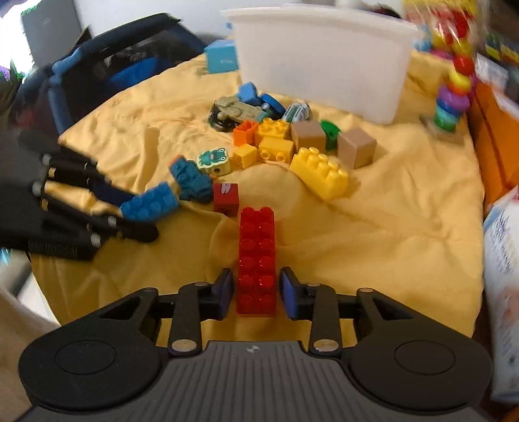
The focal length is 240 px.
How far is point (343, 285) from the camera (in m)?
0.153
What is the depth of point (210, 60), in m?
0.401
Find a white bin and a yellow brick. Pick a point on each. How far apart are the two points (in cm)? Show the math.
White bin: pixel (344, 59), depth ≈ 22.9 cm
Yellow brick: pixel (323, 176), depth ≈ 19.2 cm
Offset in the image plane ≈ 16.3 cm
Depth offset = 22.9 − 19.2 = 3.7 cm
Straight-line distance = √(offset in the image plane² + depth offset²) = √(16.3² + 3.7²) = 16.7 cm
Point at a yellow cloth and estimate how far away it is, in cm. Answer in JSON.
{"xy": [404, 235], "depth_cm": 16.9}
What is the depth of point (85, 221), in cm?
13.1
